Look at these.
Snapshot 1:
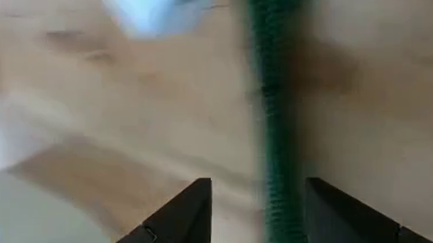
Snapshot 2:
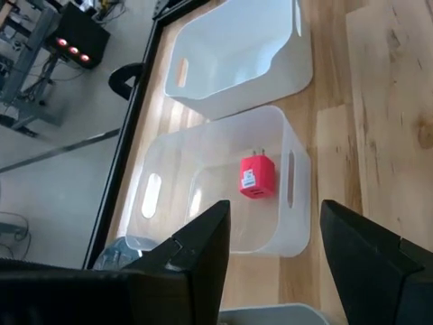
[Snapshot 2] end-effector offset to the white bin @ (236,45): 1.7 in left, 3.0 in up and 16.3 in forward
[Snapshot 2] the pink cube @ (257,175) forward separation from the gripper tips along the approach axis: 7.9 in
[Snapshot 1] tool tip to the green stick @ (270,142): 1.2 in
